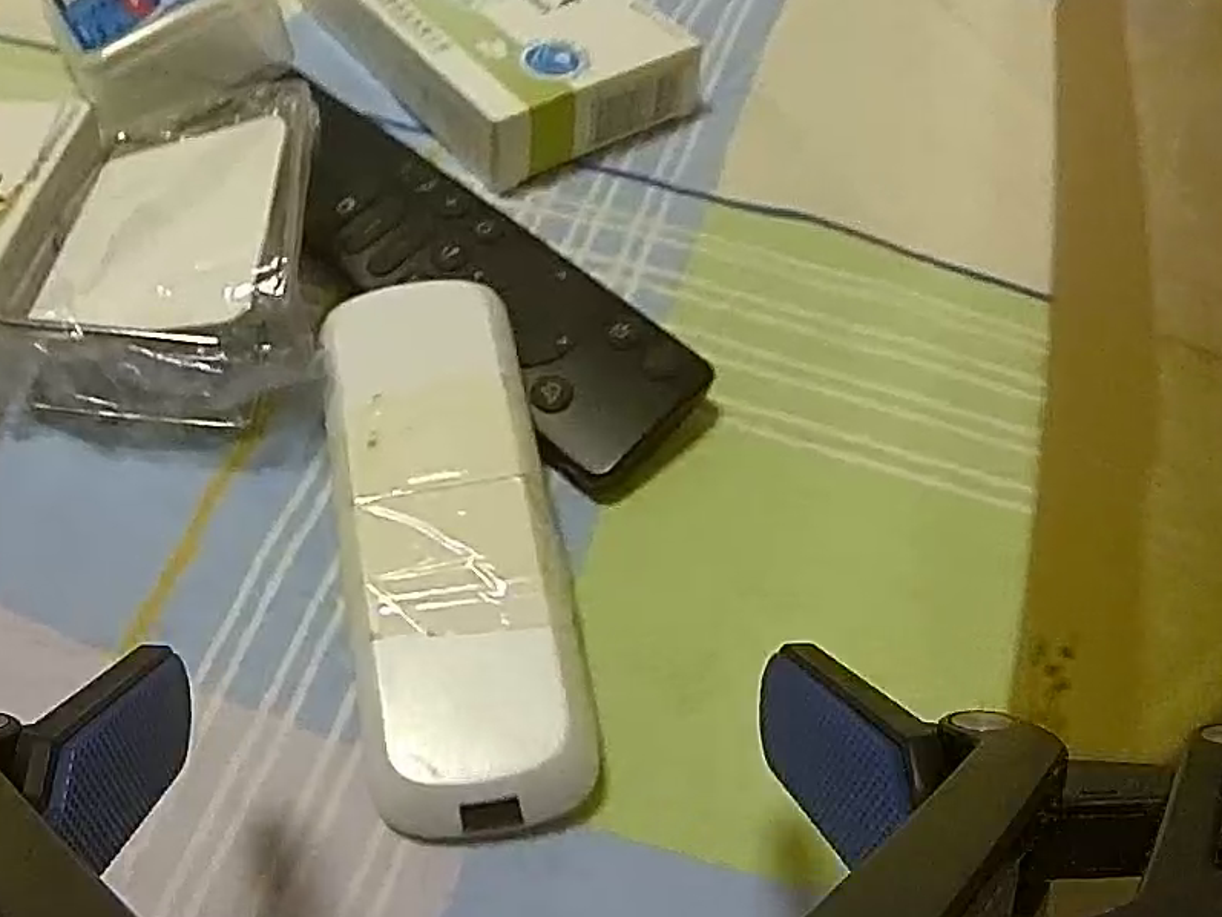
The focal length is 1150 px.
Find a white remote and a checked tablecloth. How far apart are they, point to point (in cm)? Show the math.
White remote: at (462, 554), depth ~ 20.2 cm
Checked tablecloth: at (853, 155), depth ~ 31.2 cm
Difference in the image plane ~ 14.7 cm
Depth difference = 31.2 - 20.2 = 11.0 cm
Distance = sqrt(difference in the image plane**2 + depth difference**2) = sqrt(14.7**2 + 11.0**2) = 18.4 cm
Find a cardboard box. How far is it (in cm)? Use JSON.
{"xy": [1221, 186], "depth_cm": 15.4}
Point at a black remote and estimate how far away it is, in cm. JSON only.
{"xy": [515, 285], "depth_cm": 25.4}
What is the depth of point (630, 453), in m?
0.231
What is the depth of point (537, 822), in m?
0.184
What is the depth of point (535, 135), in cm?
29.0
